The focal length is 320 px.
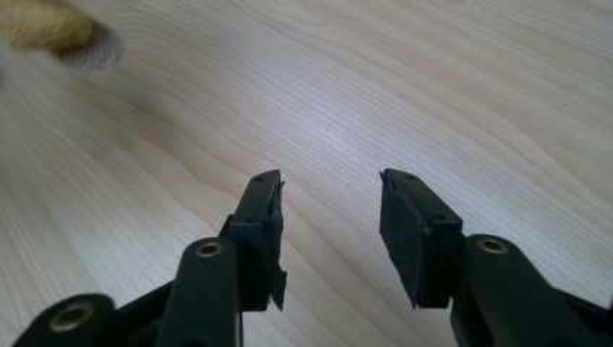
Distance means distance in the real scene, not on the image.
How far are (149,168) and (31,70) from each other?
13.4 centimetres

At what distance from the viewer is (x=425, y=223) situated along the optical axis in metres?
0.070

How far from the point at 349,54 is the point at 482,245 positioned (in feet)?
0.509

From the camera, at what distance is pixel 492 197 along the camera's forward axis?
5.95 inches

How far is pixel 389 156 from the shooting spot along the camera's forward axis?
0.165 m

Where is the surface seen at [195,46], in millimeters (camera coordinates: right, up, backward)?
(-74, 85, -212)

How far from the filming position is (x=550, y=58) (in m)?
0.179

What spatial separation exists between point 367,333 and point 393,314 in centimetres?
1.4

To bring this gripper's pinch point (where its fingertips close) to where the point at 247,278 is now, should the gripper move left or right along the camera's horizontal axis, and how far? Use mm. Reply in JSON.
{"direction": "left", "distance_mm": 22}

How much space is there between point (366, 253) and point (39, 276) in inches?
6.40

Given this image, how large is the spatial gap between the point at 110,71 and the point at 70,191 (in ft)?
0.284

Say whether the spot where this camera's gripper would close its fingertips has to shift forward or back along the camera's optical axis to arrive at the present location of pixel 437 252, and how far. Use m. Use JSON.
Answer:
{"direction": "back", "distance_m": 0.041}

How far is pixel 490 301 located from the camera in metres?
0.055

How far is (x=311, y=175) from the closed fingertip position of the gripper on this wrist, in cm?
5.3

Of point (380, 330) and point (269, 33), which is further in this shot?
point (269, 33)

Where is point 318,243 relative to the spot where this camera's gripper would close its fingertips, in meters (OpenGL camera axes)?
(-0.003, -0.027, -0.038)

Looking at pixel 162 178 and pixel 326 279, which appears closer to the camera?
pixel 326 279

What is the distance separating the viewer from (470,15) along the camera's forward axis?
7.76 inches

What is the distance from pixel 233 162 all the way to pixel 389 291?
4.01 inches

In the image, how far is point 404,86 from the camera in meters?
0.181

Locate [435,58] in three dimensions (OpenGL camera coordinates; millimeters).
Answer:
(78, 68, -187)

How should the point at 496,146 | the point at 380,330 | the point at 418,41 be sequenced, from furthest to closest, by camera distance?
the point at 418,41 > the point at 496,146 > the point at 380,330

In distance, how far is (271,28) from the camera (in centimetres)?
21.1

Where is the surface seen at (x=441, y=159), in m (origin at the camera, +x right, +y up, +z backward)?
(0.070, 0.007, -0.161)

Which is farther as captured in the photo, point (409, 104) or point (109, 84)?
point (109, 84)

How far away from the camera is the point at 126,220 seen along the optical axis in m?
0.164

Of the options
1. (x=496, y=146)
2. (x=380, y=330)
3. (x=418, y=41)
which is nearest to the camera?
(x=380, y=330)
